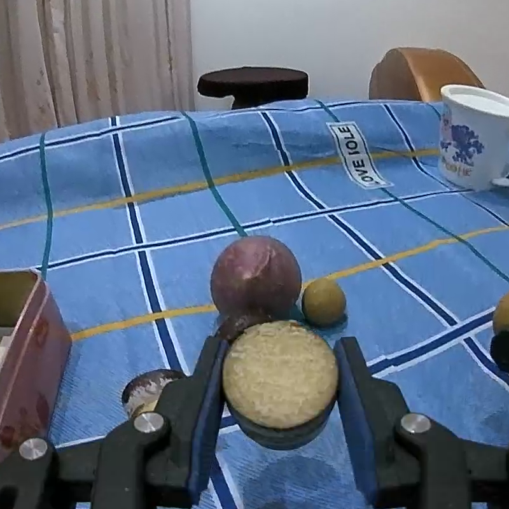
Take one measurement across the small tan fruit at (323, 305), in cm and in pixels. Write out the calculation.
Real size ~ 2.8 cm
Endpoints: (323, 277), (323, 328)
Size in the image = 328 - 277 = 51 px
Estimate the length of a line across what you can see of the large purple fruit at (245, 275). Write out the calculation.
Real size ~ 4.7 cm
Endpoints: (211, 273), (301, 279)
Size in the image = sqrt((301 - 211)**2 + (279 - 273)**2) = 90 px
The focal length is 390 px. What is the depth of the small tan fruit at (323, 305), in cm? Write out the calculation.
Distance from the camera = focal length * real size / size in the image = 390 * 2.8 / 51 = 21.4 cm
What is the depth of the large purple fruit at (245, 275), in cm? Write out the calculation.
Distance from the camera = focal length * real size / size in the image = 390 * 4.7 / 90 = 20.4 cm
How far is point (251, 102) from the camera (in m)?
2.019
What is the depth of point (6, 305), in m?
0.191
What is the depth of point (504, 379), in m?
0.175
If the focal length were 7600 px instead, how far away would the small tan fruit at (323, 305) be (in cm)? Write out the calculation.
Distance from the camera = focal length * real size / size in the image = 7600 * 2.8 / 51 = 417.3 cm
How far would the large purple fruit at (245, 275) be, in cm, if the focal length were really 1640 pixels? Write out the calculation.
Distance from the camera = focal length * real size / size in the image = 1640 * 4.7 / 90 = 85.6 cm
